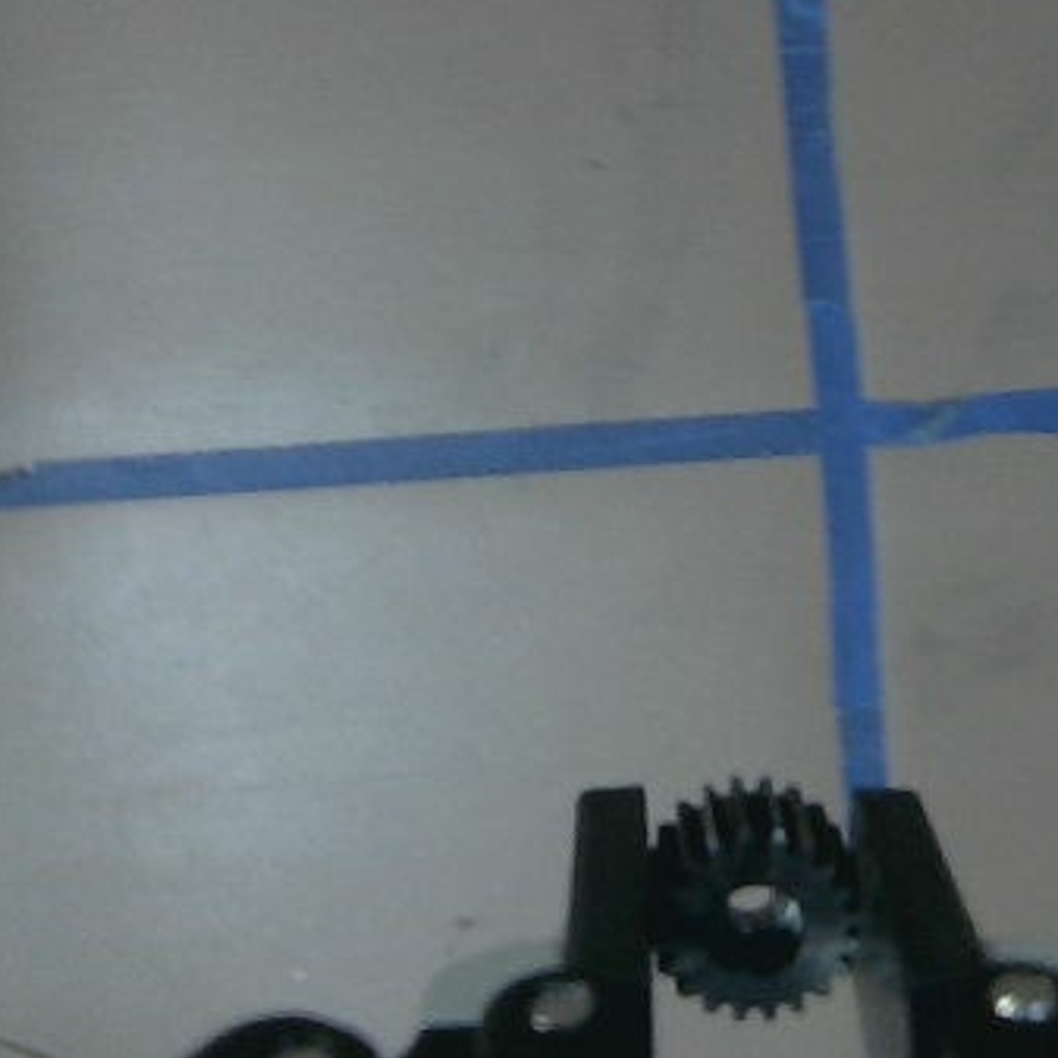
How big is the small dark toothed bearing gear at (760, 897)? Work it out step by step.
Physical span ≈ 1.8 cm
Opposite edges: (654, 897), (855, 897)
Span in pixels = 855 - 654 = 201 px
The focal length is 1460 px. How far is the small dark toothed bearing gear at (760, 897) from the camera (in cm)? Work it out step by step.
Distance = focal length * physical span / span in pixels = 1460 * 1.8 / 201 = 13.1 cm
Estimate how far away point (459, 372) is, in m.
0.309
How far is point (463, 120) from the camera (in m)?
0.298
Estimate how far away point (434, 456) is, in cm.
31.3
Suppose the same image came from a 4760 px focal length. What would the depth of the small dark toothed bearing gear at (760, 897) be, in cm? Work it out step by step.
Distance = focal length * physical span / span in pixels = 4760 * 1.8 / 201 = 42.6 cm
